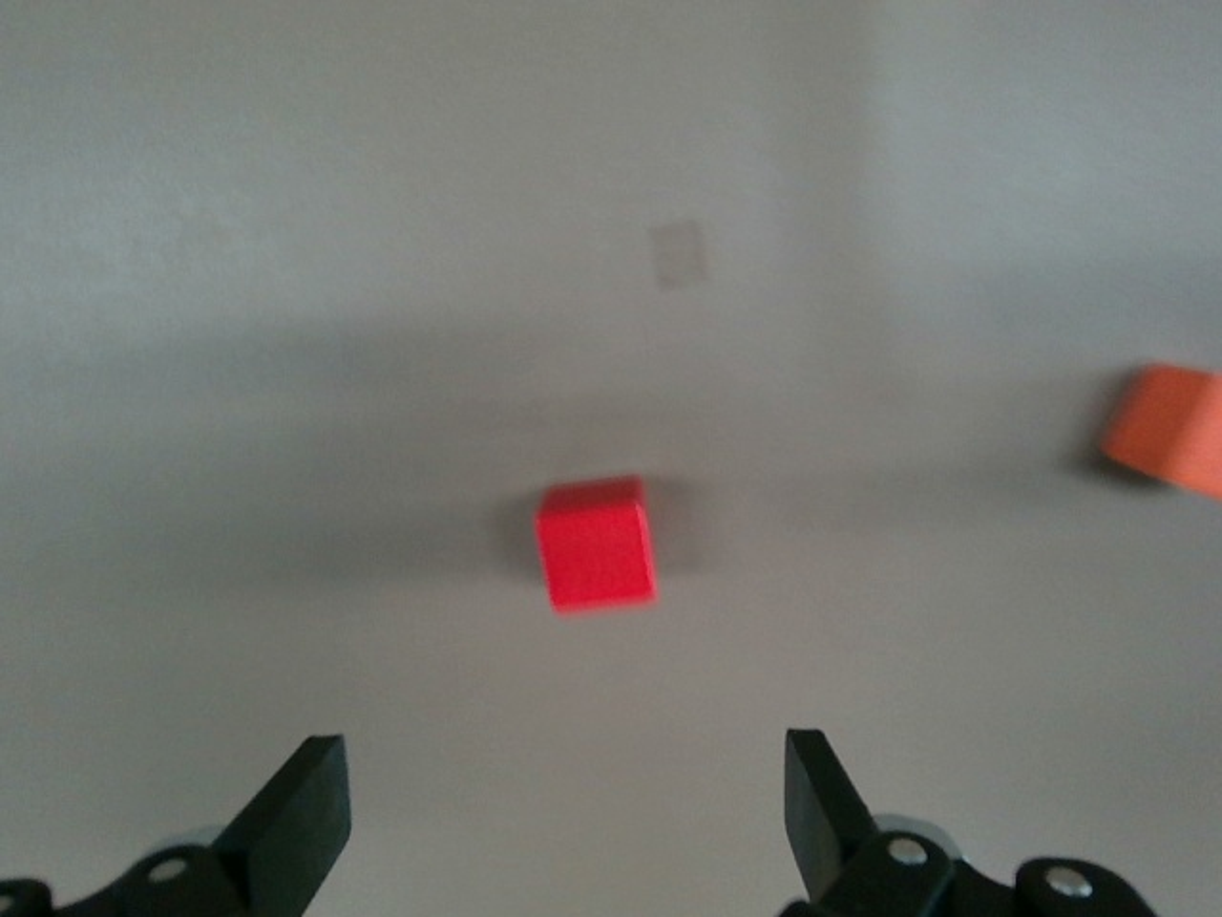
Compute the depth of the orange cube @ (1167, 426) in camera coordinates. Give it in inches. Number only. 13.2
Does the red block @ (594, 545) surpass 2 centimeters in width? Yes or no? yes
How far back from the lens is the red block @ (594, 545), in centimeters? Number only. 33.0
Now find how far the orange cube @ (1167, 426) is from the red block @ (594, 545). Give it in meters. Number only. 0.267
